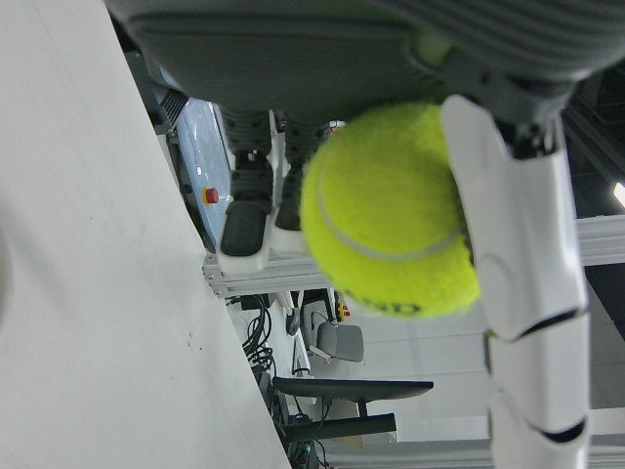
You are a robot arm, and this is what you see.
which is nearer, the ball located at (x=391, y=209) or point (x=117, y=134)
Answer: The ball located at (x=391, y=209)
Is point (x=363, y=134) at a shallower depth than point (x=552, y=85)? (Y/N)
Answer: N
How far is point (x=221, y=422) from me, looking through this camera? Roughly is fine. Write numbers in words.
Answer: Sixty-nine centimetres
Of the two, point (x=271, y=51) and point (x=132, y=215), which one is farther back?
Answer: Point (x=132, y=215)
